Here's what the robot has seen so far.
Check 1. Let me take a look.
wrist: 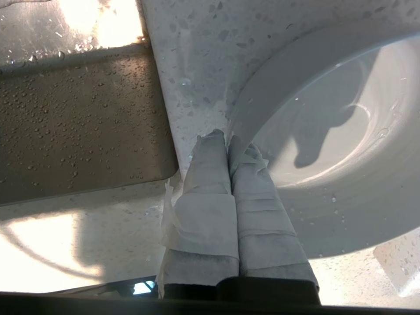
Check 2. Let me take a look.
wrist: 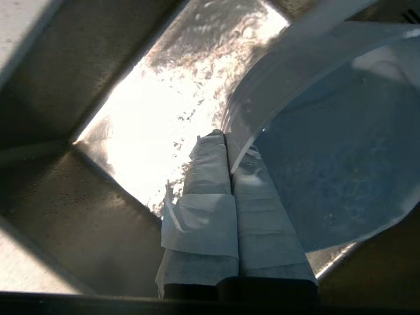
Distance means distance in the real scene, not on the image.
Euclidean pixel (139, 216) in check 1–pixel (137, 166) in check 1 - 36 millimeters
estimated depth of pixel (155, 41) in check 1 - 126 millimeters
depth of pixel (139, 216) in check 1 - 196 millimeters
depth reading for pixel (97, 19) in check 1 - 304 millimeters
